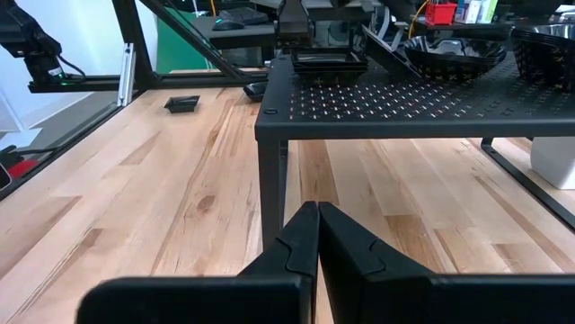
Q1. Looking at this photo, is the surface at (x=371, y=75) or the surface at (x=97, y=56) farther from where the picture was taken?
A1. surface at (x=97, y=56)

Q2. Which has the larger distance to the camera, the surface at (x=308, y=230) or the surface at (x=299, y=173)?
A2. surface at (x=299, y=173)

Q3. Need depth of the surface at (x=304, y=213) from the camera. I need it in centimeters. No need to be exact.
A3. 9

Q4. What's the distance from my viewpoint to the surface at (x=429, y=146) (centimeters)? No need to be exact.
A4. 44

